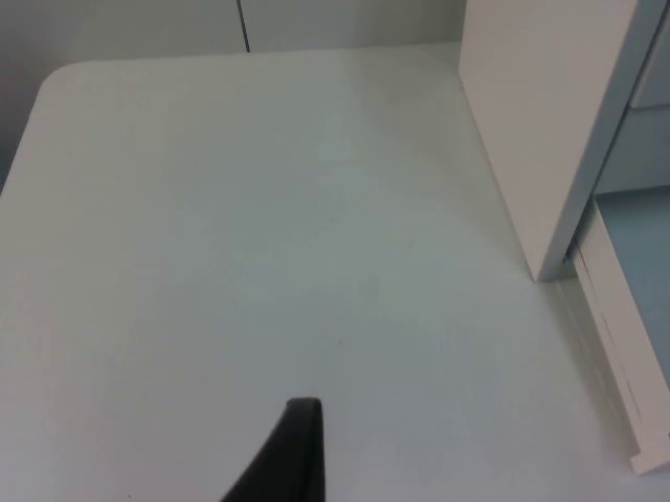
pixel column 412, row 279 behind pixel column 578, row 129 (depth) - 0.123 m
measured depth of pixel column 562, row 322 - 0.480 m
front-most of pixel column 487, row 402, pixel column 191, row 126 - pixel column 487, row 402
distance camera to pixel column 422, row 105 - 0.630 m
